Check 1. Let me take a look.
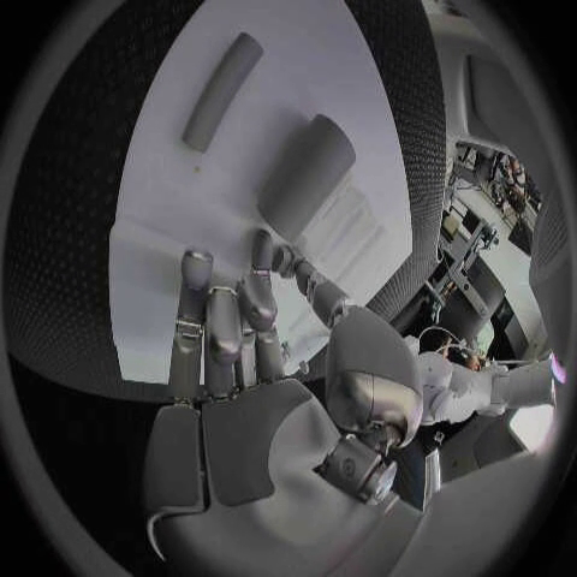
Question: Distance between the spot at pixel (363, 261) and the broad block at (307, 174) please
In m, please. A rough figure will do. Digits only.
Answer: 0.16

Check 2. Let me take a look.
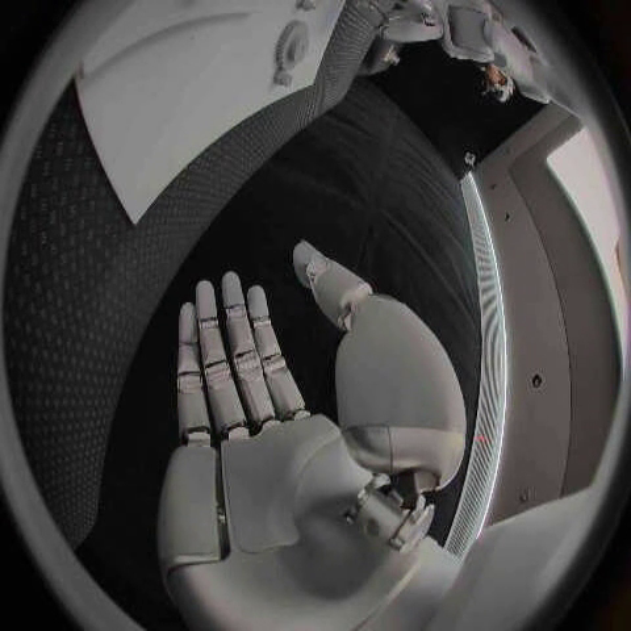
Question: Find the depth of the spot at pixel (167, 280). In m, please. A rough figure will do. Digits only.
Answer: 0.20

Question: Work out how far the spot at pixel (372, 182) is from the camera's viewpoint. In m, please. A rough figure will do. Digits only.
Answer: 0.89

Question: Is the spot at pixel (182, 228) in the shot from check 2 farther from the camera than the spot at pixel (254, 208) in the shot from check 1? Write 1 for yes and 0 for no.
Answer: 1

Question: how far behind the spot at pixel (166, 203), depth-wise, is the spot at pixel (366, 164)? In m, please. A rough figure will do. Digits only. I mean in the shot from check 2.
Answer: 0.78

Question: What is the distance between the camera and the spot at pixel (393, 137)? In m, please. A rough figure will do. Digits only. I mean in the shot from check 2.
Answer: 1.13

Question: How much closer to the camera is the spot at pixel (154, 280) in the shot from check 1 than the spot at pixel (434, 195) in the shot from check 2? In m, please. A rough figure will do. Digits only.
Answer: 1.05

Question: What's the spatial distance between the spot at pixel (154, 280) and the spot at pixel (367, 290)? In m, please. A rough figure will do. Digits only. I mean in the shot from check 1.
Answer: 0.30

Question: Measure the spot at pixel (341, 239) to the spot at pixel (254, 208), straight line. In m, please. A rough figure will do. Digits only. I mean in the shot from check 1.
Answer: 0.10

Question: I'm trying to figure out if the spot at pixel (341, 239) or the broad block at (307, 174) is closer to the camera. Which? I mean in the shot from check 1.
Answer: broad block at (307, 174)

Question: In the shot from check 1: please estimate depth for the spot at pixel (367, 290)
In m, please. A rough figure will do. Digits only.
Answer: 0.27

